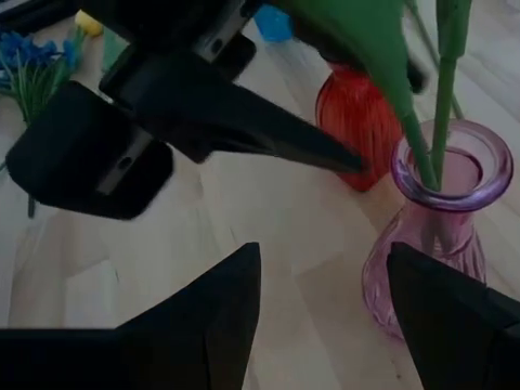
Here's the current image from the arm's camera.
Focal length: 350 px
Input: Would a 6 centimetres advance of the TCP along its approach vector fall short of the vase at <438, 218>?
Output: no
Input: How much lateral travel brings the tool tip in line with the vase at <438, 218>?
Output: My estimate is 4.5 centimetres right.
